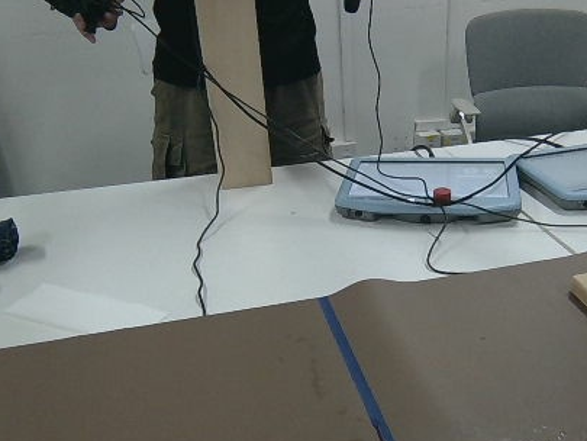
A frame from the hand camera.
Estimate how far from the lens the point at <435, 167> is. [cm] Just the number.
121.2
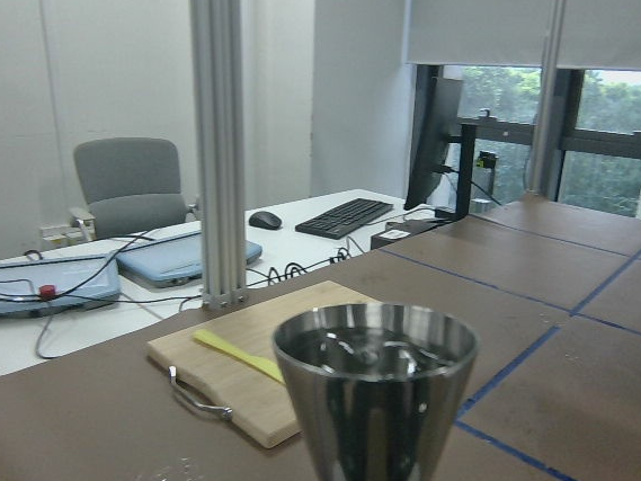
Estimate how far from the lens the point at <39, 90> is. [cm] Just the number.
229.6
